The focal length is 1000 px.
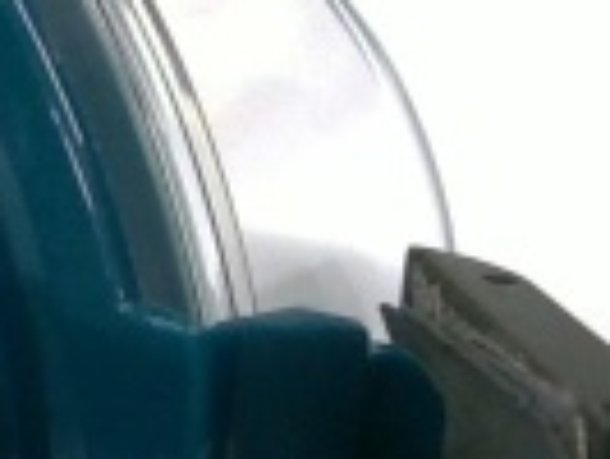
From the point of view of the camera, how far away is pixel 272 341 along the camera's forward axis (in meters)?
0.074

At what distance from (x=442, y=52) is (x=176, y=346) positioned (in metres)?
0.172

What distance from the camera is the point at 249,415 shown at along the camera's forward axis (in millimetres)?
74

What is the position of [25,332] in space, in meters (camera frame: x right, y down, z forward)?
(-0.024, 0.009, 0.085)

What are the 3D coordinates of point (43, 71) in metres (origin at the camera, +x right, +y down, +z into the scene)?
(-0.021, -0.013, 0.080)

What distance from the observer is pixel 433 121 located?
22.8 centimetres

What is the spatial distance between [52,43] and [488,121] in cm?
15.1

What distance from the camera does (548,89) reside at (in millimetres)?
216

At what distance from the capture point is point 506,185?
0.212 meters

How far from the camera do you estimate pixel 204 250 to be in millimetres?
83

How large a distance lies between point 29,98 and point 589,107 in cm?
14.9

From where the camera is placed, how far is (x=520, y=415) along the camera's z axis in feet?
0.264

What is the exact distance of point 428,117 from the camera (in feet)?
0.751

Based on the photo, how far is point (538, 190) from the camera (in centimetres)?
20.8

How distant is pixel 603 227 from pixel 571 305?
0.051 feet

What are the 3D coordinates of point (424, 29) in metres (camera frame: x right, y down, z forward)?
(0.025, -0.045, 0.239)

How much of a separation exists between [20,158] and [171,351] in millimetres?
23
